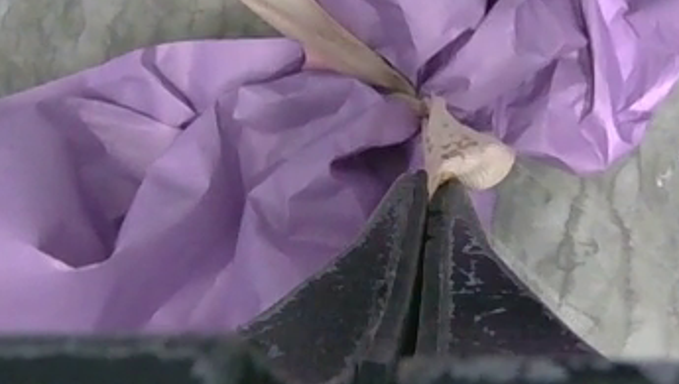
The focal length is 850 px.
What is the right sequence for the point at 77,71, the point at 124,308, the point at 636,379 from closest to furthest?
the point at 636,379
the point at 124,308
the point at 77,71

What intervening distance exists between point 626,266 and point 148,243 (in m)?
0.135

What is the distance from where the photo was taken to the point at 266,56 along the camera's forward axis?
23.0 centimetres

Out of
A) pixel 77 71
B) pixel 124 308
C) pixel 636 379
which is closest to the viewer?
pixel 636 379

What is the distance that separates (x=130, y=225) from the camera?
20.8 cm

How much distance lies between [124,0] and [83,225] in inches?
2.82

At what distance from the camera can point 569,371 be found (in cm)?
3.4

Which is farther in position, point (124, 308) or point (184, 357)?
point (124, 308)

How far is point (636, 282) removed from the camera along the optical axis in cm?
24.8

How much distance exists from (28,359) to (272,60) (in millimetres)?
197

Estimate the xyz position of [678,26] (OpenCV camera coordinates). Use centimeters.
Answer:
(9.1, -4.4, 21.6)

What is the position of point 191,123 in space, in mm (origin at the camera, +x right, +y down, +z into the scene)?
(-36, -18, 221)

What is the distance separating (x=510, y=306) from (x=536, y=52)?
0.456 ft

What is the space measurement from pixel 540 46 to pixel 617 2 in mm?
27

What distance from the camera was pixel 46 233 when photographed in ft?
0.678

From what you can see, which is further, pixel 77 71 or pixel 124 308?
pixel 77 71

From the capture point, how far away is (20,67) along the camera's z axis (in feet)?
0.812

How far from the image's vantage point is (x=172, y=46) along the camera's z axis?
0.232 m

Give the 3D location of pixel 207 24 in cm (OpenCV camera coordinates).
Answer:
(-3.7, -4.9, 24.9)

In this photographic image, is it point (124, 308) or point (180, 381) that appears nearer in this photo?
point (180, 381)

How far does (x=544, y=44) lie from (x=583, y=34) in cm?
1.3

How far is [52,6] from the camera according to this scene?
249mm

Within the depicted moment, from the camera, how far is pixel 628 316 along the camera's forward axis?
0.247 meters
